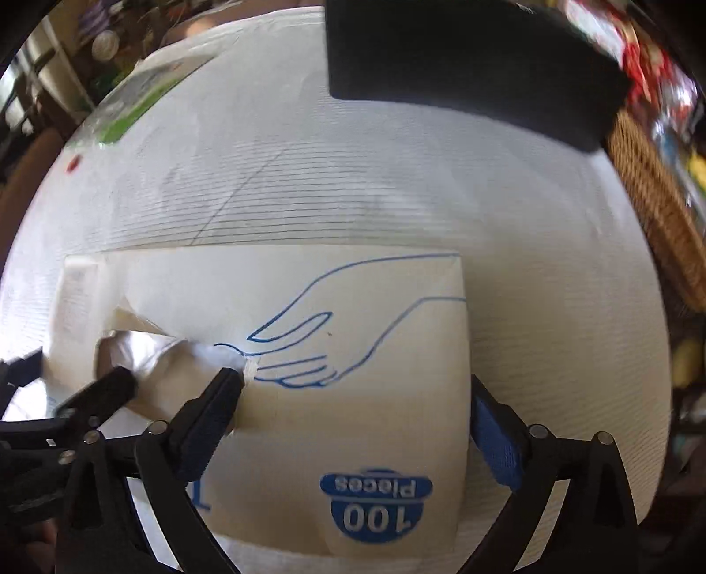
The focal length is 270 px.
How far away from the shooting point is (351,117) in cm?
16.5

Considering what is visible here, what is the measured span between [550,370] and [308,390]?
0.380ft

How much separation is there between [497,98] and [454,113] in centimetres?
4.0

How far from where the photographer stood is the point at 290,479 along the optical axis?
0.079 m

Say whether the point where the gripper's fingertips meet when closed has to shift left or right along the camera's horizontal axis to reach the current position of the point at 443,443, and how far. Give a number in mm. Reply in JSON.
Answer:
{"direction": "right", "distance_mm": 32}

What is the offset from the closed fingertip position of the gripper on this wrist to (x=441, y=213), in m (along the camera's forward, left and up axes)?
(0.004, -0.049, 0.078)

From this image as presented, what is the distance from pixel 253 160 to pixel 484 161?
0.152m

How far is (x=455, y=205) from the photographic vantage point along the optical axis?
135 mm

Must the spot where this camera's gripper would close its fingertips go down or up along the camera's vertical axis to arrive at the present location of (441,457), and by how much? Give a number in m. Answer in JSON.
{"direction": "down", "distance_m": 0.020}

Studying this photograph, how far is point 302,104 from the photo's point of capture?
0.175 m

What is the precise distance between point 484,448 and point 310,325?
80 mm

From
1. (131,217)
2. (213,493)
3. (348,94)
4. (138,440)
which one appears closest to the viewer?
(138,440)

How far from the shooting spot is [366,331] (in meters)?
0.099

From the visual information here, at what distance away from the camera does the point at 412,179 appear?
5.60 inches

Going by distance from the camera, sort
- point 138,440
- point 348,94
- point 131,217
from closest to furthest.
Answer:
point 138,440 < point 131,217 < point 348,94

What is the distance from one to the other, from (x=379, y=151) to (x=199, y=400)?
0.529ft

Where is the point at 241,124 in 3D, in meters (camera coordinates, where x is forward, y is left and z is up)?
(0.170, 0.081, 0.130)

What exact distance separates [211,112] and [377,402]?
0.846ft

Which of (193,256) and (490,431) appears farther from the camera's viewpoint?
(193,256)

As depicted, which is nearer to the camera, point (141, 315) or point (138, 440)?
point (138, 440)

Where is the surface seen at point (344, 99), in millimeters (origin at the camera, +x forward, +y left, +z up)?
(173, 2, 151)

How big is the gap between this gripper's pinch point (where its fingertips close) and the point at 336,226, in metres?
0.069

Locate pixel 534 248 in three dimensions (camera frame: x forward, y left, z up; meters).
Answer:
(0.126, -0.106, 0.025)

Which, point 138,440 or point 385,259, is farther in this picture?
point 385,259

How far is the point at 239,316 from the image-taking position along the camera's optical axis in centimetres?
10.9

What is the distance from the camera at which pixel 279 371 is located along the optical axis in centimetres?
9.8

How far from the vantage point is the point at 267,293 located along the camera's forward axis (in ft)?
0.364
